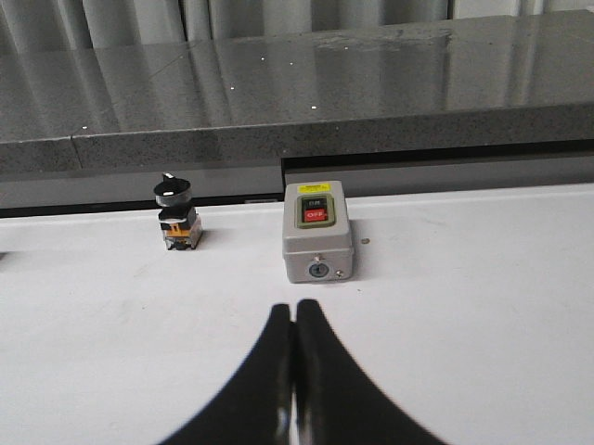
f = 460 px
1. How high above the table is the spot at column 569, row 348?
Its height is 0.0 centimeters.
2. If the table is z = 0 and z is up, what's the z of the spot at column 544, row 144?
It's 4.2 centimeters up.
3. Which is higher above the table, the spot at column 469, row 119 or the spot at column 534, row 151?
It's the spot at column 469, row 119.
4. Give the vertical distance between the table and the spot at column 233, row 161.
Its height is 5.2 centimeters.
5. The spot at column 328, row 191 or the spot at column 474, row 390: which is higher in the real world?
The spot at column 328, row 191 is higher.
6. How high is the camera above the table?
The camera is at 25.0 centimeters.
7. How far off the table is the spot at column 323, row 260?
It's 2.5 centimeters up.
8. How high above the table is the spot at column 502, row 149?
It's 4.0 centimeters up.
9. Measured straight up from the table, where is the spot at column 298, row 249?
It's 3.7 centimeters up.
